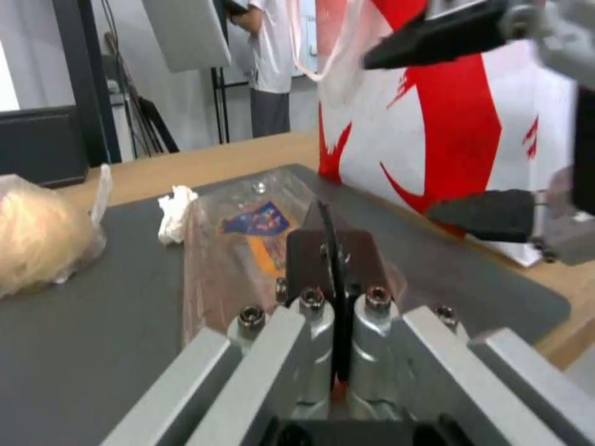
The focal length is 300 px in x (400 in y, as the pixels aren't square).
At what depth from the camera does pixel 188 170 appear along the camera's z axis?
1.726ft

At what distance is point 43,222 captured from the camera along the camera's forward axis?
24.0 centimetres

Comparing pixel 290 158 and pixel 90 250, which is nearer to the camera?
pixel 90 250

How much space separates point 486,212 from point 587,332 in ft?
0.26

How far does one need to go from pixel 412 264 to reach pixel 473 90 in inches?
3.98

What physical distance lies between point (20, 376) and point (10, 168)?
413mm

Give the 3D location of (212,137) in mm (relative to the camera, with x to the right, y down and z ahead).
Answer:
(-806, -616, 2848)

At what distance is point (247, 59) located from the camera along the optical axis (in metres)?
2.66

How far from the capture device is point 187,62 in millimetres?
1747

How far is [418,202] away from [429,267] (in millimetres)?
67

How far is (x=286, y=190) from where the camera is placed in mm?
391

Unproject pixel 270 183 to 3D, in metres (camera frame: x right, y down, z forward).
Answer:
(-0.037, -0.043, 0.416)

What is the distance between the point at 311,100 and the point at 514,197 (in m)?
3.28

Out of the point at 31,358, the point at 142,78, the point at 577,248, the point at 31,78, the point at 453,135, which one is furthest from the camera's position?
the point at 142,78

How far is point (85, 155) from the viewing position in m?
0.55

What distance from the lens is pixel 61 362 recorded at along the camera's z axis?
0.583ft

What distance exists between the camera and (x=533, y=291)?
19.4 cm

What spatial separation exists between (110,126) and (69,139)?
80.0 cm

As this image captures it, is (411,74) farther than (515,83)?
Yes

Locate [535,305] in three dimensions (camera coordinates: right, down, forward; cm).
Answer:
(14.7, 3.8, 18.3)

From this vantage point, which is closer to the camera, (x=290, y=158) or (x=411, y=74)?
(x=411, y=74)

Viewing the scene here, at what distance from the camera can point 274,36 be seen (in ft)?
6.73

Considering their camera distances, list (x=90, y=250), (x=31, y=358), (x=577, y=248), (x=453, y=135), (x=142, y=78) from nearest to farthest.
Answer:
(x=577, y=248) → (x=31, y=358) → (x=453, y=135) → (x=90, y=250) → (x=142, y=78)
